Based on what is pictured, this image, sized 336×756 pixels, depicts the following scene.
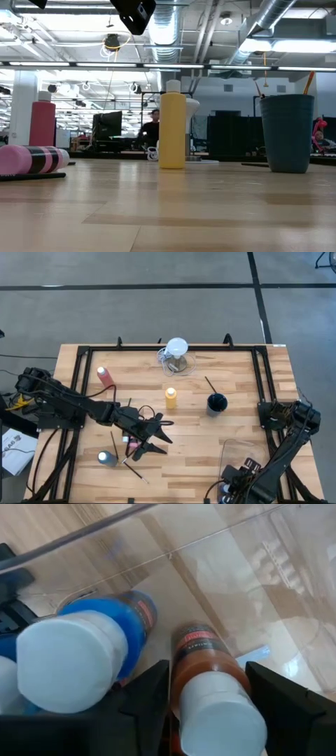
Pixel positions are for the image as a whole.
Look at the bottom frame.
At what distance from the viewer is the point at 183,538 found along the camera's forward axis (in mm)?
150

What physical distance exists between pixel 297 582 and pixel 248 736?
13.2 centimetres

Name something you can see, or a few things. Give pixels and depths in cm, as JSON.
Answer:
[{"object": "brown paint bottle", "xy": [211, 689], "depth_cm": 7.0}]

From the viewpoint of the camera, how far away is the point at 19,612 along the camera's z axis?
16.3 cm

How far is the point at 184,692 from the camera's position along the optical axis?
3.14 inches

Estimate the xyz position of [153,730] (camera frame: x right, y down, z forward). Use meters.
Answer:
(-0.005, 0.034, 0.077)

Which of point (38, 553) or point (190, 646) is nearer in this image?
point (190, 646)

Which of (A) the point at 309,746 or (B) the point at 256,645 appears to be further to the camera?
(B) the point at 256,645

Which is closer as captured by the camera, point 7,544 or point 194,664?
point 194,664

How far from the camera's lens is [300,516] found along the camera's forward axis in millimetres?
145

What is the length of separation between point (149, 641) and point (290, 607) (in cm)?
10.6

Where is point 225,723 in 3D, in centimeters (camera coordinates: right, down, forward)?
(1.6, 2.6, 6.3)

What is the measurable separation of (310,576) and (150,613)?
0.118 metres

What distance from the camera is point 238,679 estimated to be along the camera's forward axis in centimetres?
8.4

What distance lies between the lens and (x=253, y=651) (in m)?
0.168

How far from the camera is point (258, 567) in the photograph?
15.3 cm

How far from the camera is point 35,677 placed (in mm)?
63

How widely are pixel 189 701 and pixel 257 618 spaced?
0.368ft
